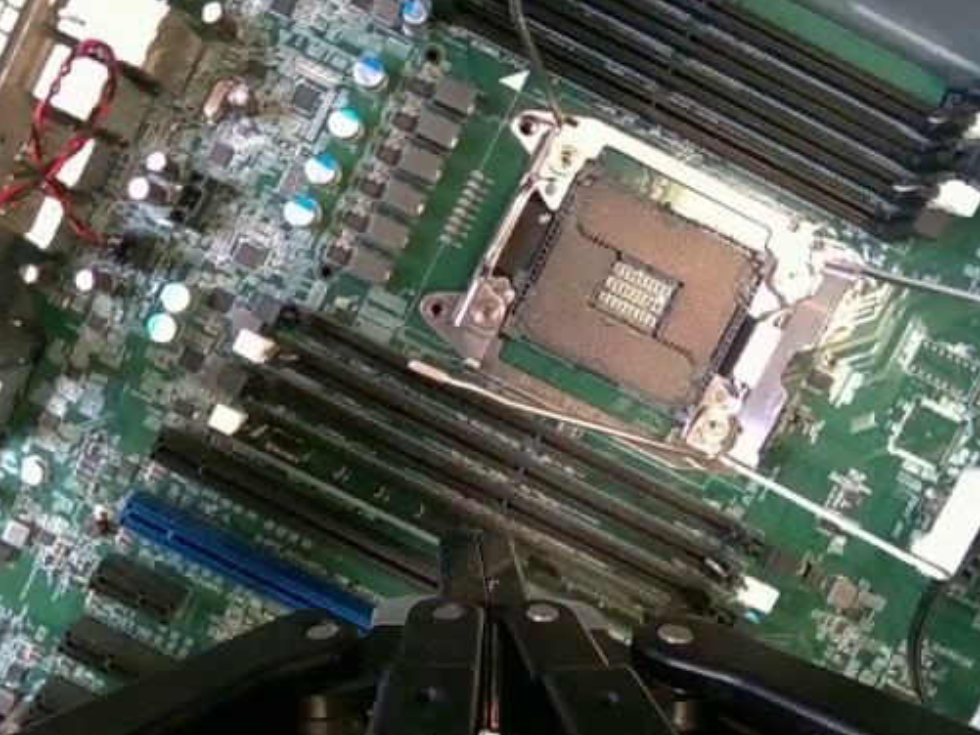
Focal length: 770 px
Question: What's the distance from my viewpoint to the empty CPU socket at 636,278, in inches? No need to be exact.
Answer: Depth: 8 inches.

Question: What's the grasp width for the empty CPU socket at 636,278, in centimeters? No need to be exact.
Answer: My estimate is 6 centimeters.

